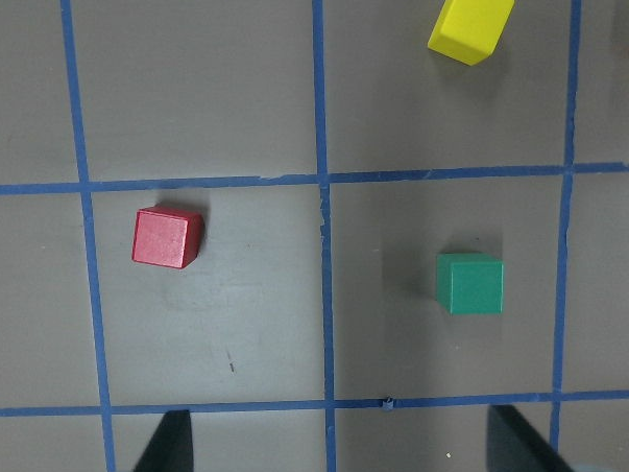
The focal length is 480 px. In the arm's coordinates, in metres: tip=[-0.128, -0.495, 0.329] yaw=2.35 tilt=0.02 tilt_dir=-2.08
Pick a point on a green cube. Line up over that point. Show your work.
Green cube: pixel (469, 278)
Going straight down, the gripper lands at: (314, 270)
Offset right in the picture ≈ 0.141 m
Offset up in the picture ≈ -0.003 m
Picture right, in the arm's axes = (cos(yaw), sin(yaw)) = (cos(2.35), sin(2.35)) = (-0.703, 0.711)
Picture up, in the arm's axes = (-sin(yaw), cos(yaw)) = (-0.711, -0.703)
Move = offset right × picture right + offset up × picture up = 0.141 × (-0.703, 0.711) + (-0.003) × (-0.711, -0.703) = (-0.097, 0.102) m
Target = tip + move = (-0.128, -0.495) + (-0.097, 0.102) = (-0.225, -0.393) m
Length of the move = √((-0.097)² + 0.102²) = 0.141 m
Lined up before moving (within 0.02 m)? 0.141 ≥ 0.02, so no
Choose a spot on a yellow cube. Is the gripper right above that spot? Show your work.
Yellow cube: pixel (473, 20)
Going straight down, the gripper lands at: (314, 270)
Offset right in the picture ≈ 0.138 m
Offset up in the picture ≈ 0.219 m
Picture right, in the arm's axes = (cos(yaw), sin(yaw)) = (cos(2.35), sin(2.35)) = (-0.703, 0.711)
Picture up, in the arm's axes = (-sin(yaw), cos(yaw)) = (-0.711, -0.703)
Move = offset right × picture right + offset up × picture up = 0.138 × (-0.703, 0.711) + 0.219 × (-0.711, -0.703) = (-0.253, -0.056) m
Target = tip + move = (-0.128, -0.495) + (-0.253, -0.056) = (-0.381, -0.551) m
Length of the move = √((-0.253)² + (-0.056)²) = 0.259 m
Lined up (within 0.02 m)? 0.259 ≥ 0.02, so no
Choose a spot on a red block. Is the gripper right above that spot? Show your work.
Red block: pixel (168, 234)
Going straight down, the gripper lands at: (314, 270)
Offset right in the picture ≈ -0.133 m
Offset up in the picture ≈ 0.044 m
Picture right, in the arm's axes = (cos(yaw), sin(yaw)) = (cos(2.35), sin(2.35)) = (-0.703, 0.711)
Picture up, in the arm's axes = (-sin(yaw), cos(yaw)) = (-0.711, -0.703)
Move = offset right × picture right + offset up × picture up = -0.133 × (-0.703, 0.711) + 0.044 × (-0.711, -0.703) = (0.062, -0.125) m
Target = tip + move = (-0.128, -0.495) + (0.062, -0.125) = (-0.066, -0.620) m
Length of the move = √(0.062² + (-0.125)²) = 0.140 m
Lined up (within 0.02 m)? 0.140 ≥ 0.02, so no
